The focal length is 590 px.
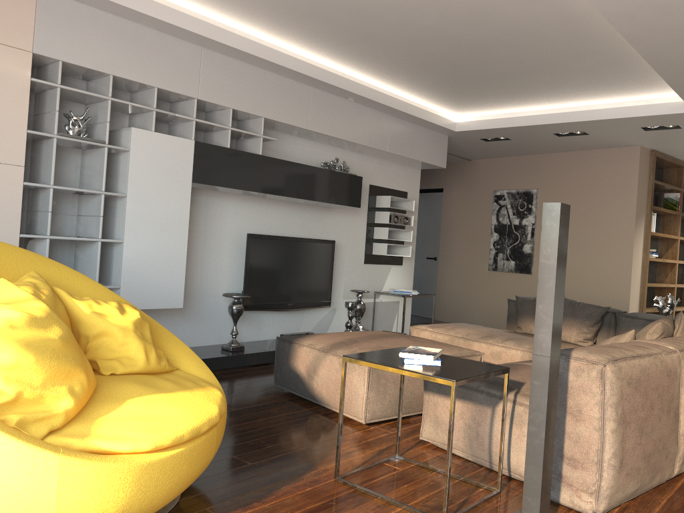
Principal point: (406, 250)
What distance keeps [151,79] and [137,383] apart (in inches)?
106

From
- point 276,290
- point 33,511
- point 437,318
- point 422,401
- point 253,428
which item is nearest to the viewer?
point 33,511

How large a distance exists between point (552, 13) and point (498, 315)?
5157mm

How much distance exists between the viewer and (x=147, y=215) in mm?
4223

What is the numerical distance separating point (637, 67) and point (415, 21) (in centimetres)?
195

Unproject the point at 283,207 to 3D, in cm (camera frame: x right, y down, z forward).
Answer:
(-119, -42, 570)

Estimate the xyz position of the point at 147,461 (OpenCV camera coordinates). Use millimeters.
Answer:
(-808, 658, 1829)

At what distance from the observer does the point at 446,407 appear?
3054mm

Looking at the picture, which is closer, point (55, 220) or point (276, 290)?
point (55, 220)

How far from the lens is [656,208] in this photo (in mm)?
7311

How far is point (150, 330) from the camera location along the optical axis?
2.70m

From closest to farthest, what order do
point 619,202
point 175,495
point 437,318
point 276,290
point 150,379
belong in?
point 175,495, point 150,379, point 276,290, point 619,202, point 437,318

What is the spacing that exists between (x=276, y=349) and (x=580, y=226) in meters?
4.71

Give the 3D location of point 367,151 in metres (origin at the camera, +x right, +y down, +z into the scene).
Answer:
(-0.43, -1.07, 6.34)

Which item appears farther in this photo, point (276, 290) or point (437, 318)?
point (437, 318)

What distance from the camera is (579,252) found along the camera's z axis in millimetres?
7506

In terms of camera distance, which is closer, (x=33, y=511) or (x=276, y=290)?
(x=33, y=511)

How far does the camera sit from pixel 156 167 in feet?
14.0

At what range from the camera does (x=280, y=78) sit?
16.7ft

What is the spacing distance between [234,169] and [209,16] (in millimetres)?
1164

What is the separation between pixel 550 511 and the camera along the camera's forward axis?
2461mm

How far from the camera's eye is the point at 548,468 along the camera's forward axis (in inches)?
88.0

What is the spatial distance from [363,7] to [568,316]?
9.09ft
